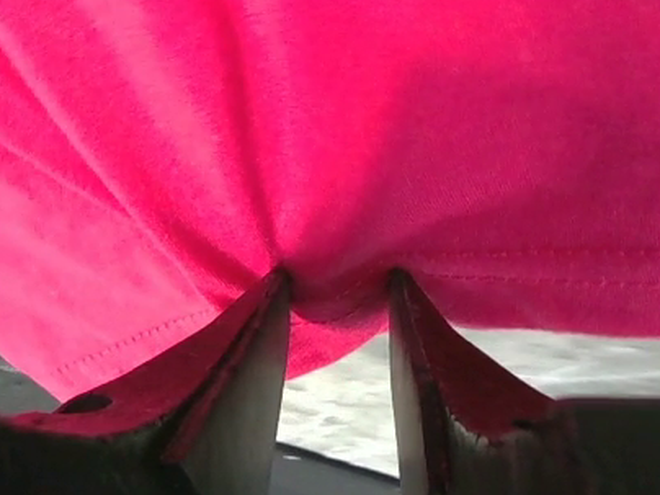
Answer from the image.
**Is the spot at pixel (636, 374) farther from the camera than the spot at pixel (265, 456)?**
yes

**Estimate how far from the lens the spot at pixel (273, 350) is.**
approx. 13.1 cm

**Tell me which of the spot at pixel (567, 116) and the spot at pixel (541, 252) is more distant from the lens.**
the spot at pixel (541, 252)

